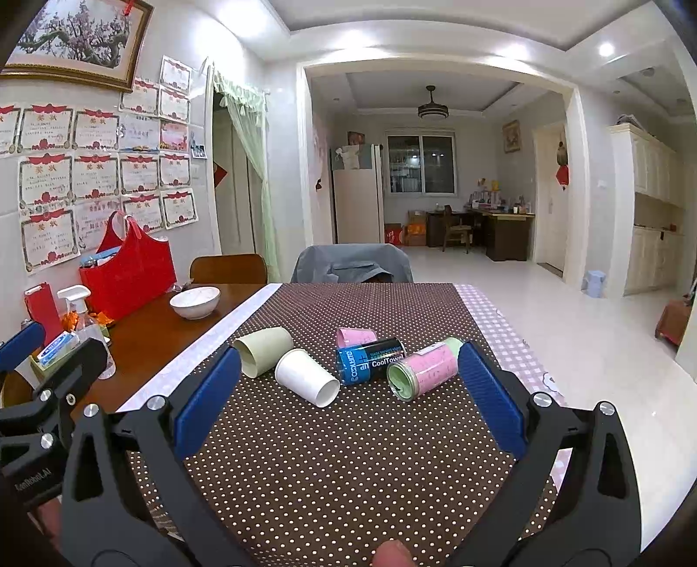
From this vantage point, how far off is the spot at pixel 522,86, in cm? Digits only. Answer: 236.4
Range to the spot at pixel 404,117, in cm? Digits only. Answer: 447.7
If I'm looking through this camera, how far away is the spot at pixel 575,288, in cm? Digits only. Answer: 232.6
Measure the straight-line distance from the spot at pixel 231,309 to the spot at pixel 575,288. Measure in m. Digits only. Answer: 3.391
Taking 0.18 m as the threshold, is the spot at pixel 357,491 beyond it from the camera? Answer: yes
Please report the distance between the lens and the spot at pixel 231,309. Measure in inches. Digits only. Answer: 29.5
